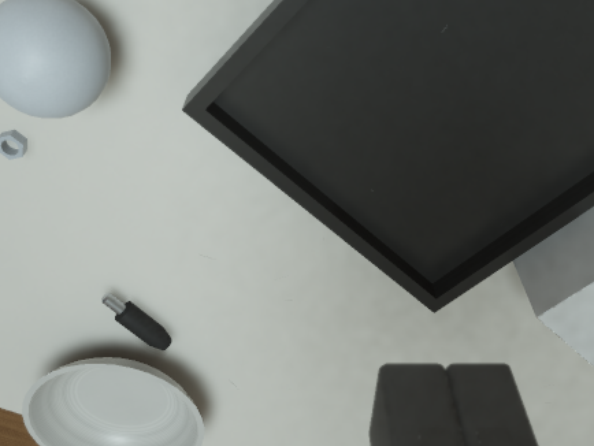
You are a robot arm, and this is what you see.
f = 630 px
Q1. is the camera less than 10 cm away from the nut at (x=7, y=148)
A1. Nope.

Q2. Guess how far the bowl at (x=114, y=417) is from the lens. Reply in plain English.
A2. Somewhere near 33.6 cm.

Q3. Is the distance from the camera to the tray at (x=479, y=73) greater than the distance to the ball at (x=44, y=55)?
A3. Yep.

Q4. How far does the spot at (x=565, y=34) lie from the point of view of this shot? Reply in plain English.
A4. 21.6 cm, roughly.

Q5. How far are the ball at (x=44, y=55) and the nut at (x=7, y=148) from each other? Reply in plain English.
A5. The distance is about 7.3 cm.

